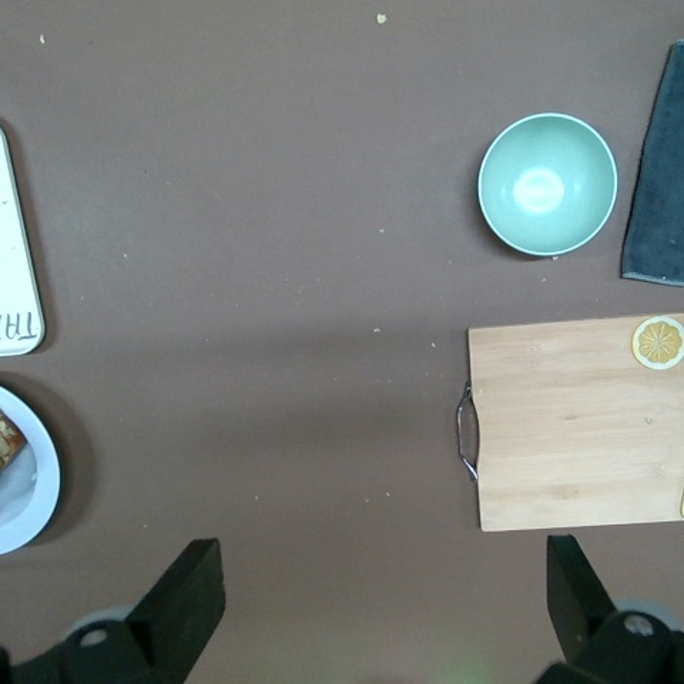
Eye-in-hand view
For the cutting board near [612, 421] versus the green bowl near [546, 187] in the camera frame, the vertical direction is down.
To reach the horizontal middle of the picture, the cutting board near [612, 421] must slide left.
